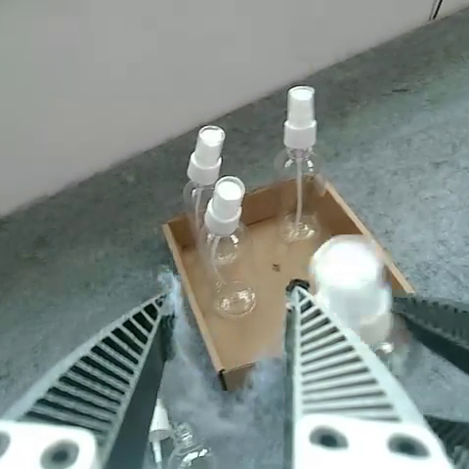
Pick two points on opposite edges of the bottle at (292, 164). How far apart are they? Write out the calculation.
Physical size ≈ 3.5 cm
Edges: (275, 166), (319, 162)
Apparent size = √((319 - 275)² + (166 - 162)²) = 44 px
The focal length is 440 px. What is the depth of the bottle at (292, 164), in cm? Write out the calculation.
Distance = focal length × physical size / apparent size = 440 × 3.5 / 44 = 35.0 cm
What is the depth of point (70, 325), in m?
0.392
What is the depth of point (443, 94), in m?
0.495
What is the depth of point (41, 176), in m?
0.489
